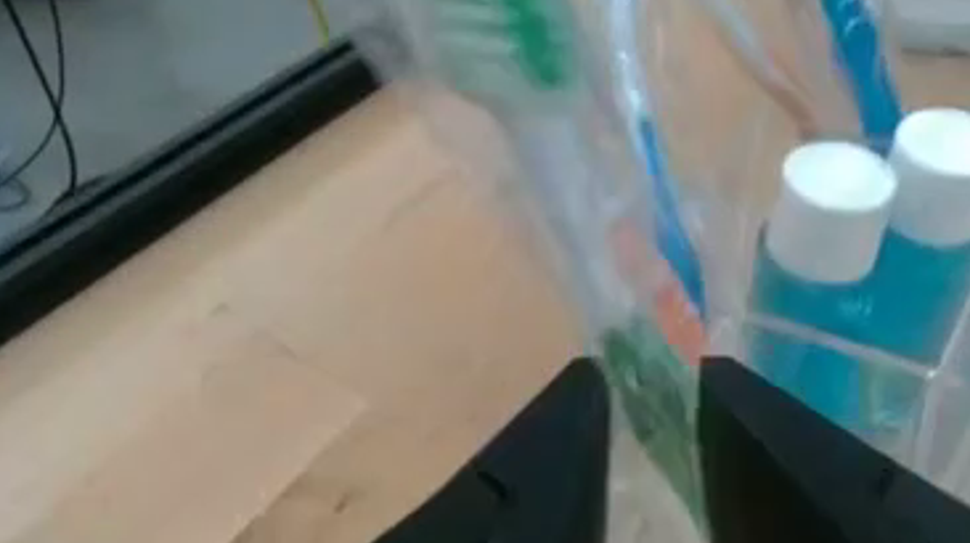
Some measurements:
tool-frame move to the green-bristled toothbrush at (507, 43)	left 18 millimetres, up 41 millimetres and forward 14 millimetres
